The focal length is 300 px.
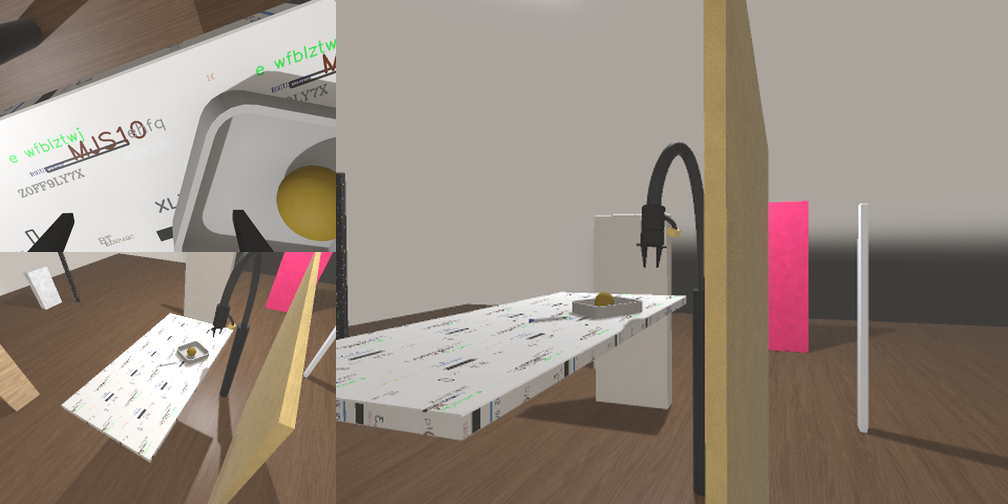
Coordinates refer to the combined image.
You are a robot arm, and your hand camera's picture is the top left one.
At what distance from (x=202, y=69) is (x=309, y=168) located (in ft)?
0.366

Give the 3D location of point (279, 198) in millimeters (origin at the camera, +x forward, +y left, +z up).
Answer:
(236, -87, -56)

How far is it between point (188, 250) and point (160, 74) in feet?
0.523

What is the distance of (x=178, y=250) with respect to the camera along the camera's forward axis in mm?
252

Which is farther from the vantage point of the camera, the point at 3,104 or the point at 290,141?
the point at 3,104

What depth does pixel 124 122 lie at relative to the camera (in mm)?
237

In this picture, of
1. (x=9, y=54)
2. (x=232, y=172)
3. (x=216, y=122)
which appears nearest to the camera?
(x=216, y=122)

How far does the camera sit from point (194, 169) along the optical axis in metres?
0.228

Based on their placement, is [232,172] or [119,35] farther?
[119,35]

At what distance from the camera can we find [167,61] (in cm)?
21.8

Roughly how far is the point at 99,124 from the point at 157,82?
56 millimetres

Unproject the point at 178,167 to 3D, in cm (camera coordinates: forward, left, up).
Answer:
(25.6, -0.9, -3.5)

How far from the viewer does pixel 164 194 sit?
26.6cm

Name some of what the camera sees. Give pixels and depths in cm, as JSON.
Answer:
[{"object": "ball", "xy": [309, 202], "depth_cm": 21.4}, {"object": "tray", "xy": [250, 169], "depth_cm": 25.6}]

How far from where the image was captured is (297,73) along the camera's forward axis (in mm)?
226

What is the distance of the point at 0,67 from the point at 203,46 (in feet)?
3.115

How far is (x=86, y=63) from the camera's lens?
0.978m

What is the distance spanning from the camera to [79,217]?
0.272 m
